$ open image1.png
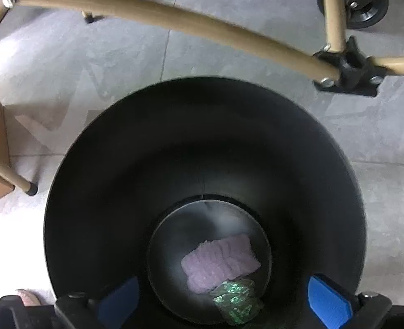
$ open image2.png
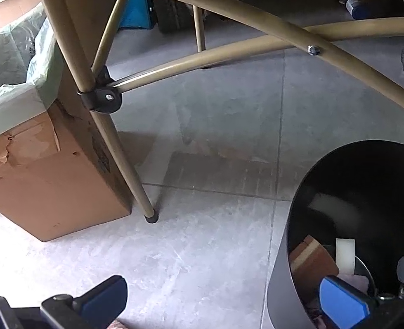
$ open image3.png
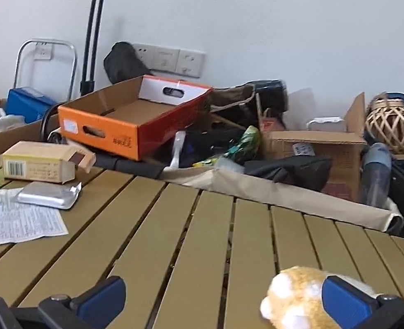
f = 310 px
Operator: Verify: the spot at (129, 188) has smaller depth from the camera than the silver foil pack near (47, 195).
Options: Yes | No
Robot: No
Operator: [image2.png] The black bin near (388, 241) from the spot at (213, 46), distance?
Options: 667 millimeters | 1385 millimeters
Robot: 667 millimeters
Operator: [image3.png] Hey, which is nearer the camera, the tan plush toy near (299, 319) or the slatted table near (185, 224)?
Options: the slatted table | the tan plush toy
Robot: the tan plush toy
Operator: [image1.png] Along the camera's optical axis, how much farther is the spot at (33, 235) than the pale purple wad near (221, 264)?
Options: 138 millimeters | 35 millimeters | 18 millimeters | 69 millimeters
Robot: 69 millimeters
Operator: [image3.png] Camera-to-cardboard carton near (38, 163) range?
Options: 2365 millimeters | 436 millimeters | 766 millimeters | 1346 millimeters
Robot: 436 millimeters
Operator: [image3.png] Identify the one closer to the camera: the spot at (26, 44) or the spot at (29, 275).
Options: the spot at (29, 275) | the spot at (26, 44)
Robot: the spot at (29, 275)
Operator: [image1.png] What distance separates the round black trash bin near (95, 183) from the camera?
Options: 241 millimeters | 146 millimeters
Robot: 241 millimeters
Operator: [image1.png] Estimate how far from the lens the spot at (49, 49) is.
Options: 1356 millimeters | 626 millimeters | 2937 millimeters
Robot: 626 millimeters
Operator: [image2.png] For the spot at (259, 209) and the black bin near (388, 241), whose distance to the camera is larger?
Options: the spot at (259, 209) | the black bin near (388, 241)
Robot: the spot at (259, 209)
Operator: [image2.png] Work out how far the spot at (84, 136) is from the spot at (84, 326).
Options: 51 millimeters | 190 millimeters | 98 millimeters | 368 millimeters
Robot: 368 millimeters
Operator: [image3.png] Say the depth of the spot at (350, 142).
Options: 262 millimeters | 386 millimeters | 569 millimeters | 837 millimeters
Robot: 569 millimeters
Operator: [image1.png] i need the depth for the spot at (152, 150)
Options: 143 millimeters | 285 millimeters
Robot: 285 millimeters
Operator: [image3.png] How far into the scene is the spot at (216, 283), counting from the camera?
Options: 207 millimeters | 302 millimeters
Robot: 302 millimeters
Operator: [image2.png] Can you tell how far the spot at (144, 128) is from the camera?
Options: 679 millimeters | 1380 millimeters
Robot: 679 millimeters
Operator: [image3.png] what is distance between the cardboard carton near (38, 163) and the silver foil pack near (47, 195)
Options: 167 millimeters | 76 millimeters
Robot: 76 millimeters
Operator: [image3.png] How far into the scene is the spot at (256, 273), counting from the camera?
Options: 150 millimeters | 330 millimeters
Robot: 330 millimeters
